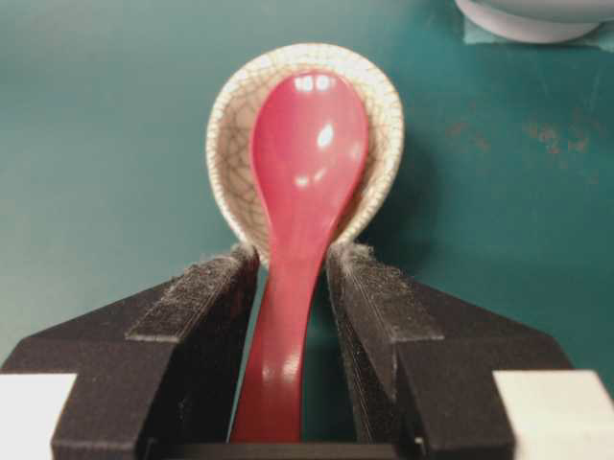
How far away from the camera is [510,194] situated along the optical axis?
20.8 centimetres

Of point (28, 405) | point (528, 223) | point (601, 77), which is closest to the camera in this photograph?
point (28, 405)

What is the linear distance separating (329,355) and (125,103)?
0.132 meters

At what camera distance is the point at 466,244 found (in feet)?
0.652

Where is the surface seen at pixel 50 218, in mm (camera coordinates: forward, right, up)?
(215, -87, 7)

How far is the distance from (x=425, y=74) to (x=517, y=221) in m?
0.074

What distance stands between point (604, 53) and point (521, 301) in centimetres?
11.7

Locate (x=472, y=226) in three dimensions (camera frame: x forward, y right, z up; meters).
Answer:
(0.202, 0.055, 0.004)

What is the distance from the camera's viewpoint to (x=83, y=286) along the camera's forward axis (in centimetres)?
20.0

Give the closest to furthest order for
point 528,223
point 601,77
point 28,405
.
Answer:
point 28,405 < point 528,223 < point 601,77

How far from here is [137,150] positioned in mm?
230

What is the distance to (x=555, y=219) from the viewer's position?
0.202 m

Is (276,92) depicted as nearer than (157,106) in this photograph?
Yes

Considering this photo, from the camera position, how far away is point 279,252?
0.179 meters

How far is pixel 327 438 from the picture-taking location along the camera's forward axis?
17.0 centimetres

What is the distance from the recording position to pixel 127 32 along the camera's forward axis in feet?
0.878

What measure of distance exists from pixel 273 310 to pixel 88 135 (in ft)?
0.381

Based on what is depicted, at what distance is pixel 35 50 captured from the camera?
0.265 metres

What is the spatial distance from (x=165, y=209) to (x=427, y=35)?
0.128 m

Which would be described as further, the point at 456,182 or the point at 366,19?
the point at 366,19

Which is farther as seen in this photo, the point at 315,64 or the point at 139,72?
the point at 139,72

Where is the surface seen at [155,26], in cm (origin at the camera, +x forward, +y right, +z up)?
(26.8, -6.3, 9.2)

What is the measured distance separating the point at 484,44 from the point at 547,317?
0.391ft
